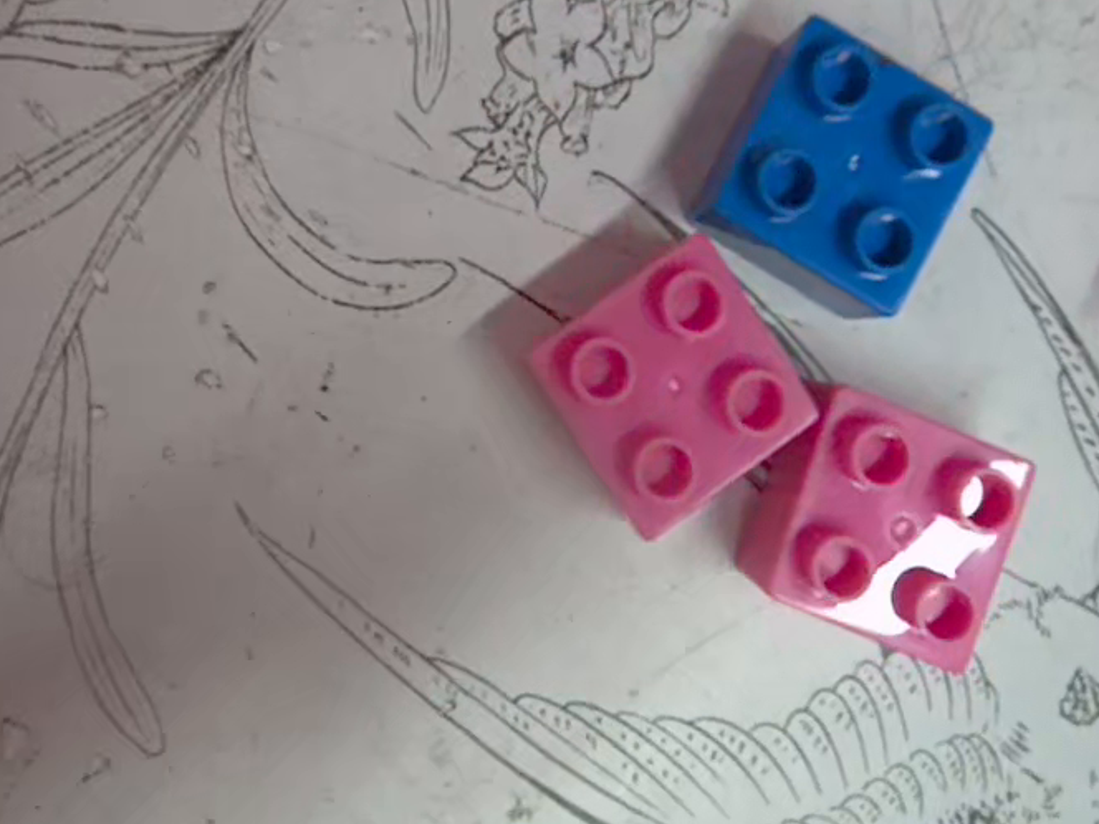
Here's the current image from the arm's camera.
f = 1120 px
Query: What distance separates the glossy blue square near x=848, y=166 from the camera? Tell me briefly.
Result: Depth: 16.6 cm.
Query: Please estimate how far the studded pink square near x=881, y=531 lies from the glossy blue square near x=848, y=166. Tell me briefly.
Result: Looks like 5.3 cm.
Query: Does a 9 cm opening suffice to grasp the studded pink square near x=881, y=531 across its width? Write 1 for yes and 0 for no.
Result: 1
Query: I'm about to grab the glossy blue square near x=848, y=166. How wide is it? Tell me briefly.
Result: Something like 3.3 cm.
